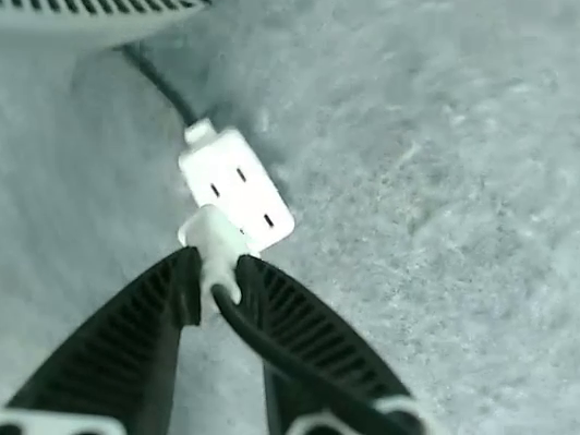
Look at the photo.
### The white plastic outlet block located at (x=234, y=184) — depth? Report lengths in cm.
roughly 20 cm

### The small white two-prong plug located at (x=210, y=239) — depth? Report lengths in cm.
roughly 13 cm

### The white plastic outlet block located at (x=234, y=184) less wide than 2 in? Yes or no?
yes

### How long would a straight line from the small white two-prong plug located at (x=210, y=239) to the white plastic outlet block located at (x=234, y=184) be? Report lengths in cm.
roughly 7 cm

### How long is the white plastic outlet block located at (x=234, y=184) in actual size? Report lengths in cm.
roughly 6 cm

